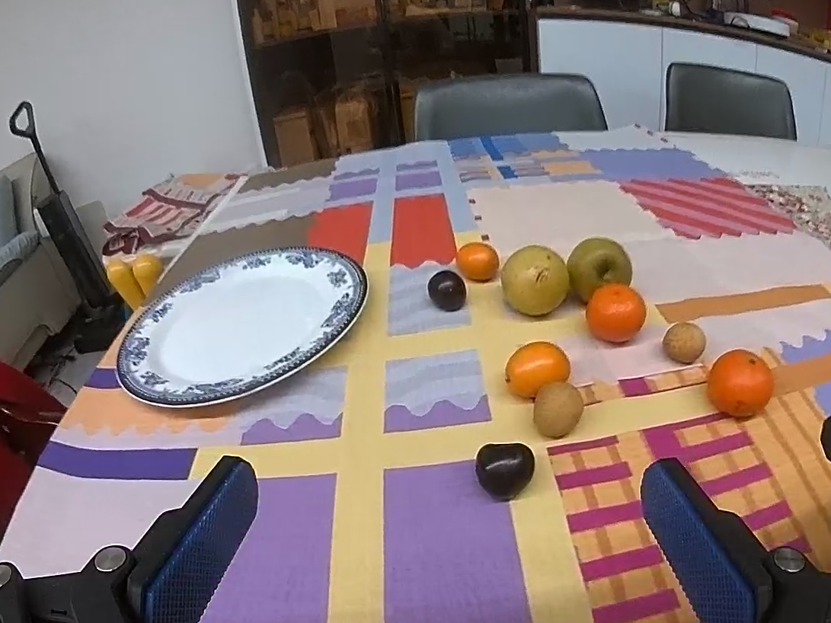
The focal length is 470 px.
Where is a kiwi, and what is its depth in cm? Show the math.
Location: (557, 409)
Endpoints: (558, 382), (558, 438)
Size in the image = 438 - 382 = 56 px
True size ≈ 2.9 cm
Depth = focal length × true size / size in the image = 470 × 2.9 / 56 = 24.3 cm
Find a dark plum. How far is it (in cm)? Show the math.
Location: (506, 469)
Endpoints: (475, 472), (534, 472)
Size in the image = 534 - 475 = 59 px
True size ≈ 2.8 cm
Depth = focal length × true size / size in the image = 470 × 2.8 / 59 = 22.3 cm
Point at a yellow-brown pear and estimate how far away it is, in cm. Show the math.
Location: (535, 279)
Endpoints: (528, 245), (542, 316)
Size in the image = √((542 - 528)² + (316 - 245)²) = 72 px
True size ≈ 5.0 cm
Depth = focal length × true size / size in the image = 470 × 5.0 / 72 = 32.6 cm
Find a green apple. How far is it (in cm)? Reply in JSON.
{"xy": [599, 269], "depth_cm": 31.5}
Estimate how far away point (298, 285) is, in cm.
39.5
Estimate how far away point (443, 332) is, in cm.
33.0
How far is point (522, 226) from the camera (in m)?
0.46
